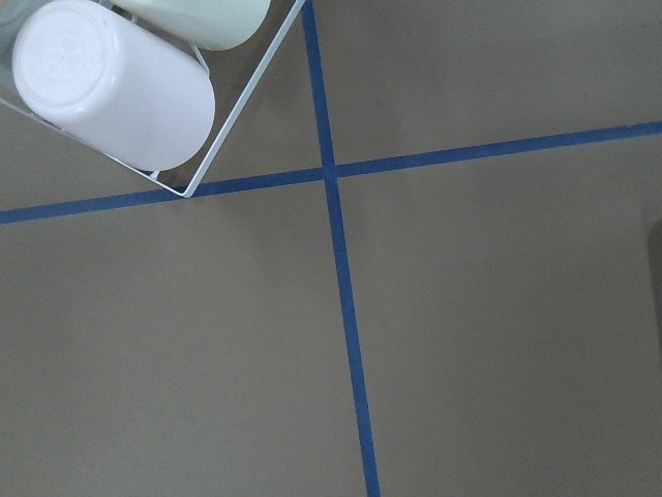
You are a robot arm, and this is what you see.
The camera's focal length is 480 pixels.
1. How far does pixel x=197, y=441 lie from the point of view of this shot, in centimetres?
It's 37.0cm away.
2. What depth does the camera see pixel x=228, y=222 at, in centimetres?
It's about 37.3cm away.
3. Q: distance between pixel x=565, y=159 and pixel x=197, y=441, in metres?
Best guess: 0.357m.
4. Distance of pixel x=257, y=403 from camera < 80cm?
yes
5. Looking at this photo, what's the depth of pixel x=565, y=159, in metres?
Depth: 0.371m.
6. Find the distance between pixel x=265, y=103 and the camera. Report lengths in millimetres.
Close to 375mm.
